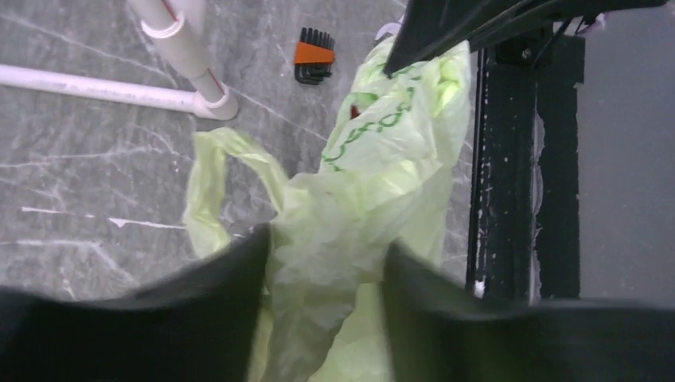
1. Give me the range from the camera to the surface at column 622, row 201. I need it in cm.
about 40.5 cm
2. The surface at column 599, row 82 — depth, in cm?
about 43.4 cm
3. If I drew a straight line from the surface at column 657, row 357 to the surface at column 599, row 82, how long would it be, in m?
about 0.530 m
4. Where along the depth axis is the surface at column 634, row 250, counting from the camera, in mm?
about 394 mm
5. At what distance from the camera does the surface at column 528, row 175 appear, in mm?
about 414 mm
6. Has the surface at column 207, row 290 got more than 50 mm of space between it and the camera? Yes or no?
yes
